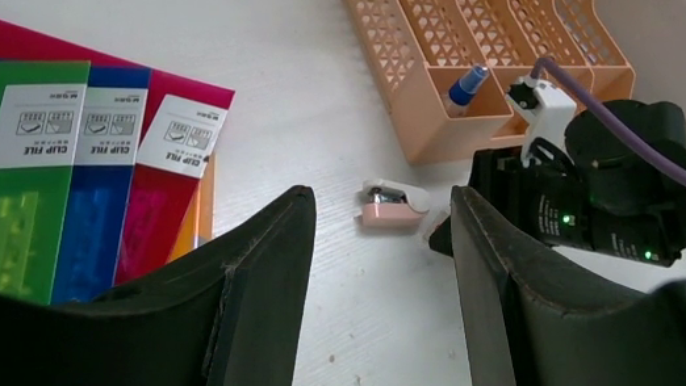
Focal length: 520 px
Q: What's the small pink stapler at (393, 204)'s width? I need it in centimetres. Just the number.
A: 4.0
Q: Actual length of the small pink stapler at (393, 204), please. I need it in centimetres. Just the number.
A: 6.1
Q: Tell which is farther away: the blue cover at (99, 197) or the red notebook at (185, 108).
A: red notebook
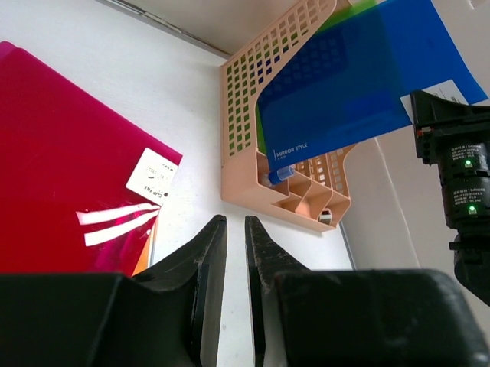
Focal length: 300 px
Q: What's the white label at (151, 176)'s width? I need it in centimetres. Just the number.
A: 5.1
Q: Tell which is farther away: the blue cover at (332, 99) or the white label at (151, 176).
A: blue cover
